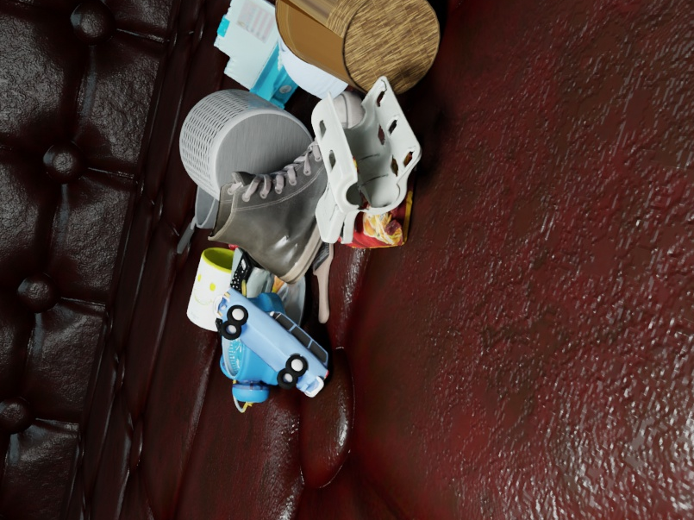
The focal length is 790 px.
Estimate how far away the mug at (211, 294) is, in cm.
122.6
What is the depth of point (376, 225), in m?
0.77
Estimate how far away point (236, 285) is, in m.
1.10
